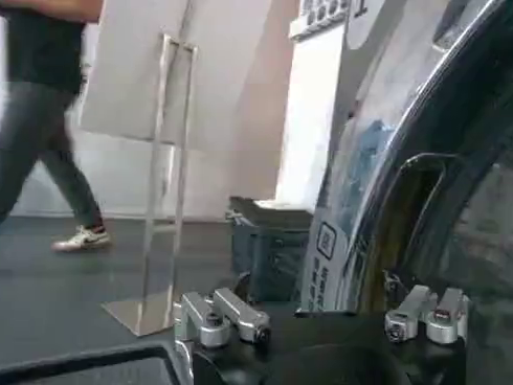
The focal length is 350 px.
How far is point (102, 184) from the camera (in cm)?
285.9
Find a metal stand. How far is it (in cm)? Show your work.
Position in the image: (143, 313)
Edges: (133, 332), (196, 49)
Size in pixels = √((196 − 133)² + (332 − 49)²) = 290 px
True size ≈ 102.6 cm
Distance = focal length × true size / size in pixels = 350 × 102.6 / 290 = 123.8 cm
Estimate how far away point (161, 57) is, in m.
1.15
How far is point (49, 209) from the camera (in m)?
2.68
